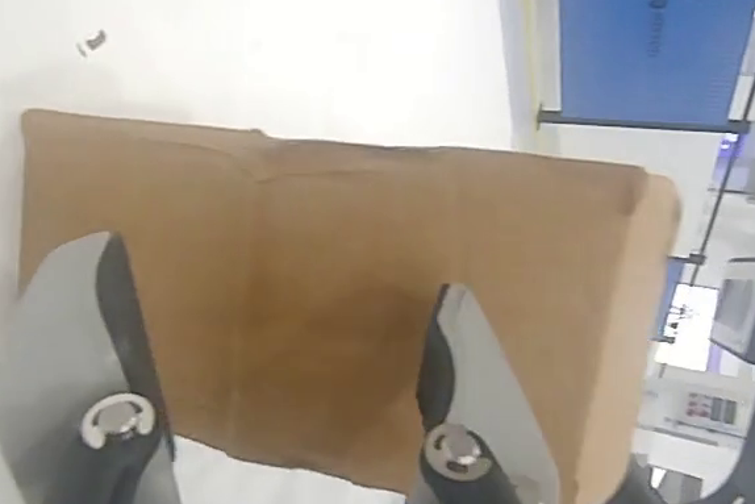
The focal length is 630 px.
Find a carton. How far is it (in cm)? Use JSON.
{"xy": [334, 241], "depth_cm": 14.2}
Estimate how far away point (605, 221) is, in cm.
12.8
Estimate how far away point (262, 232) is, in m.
0.15
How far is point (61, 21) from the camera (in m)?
0.18
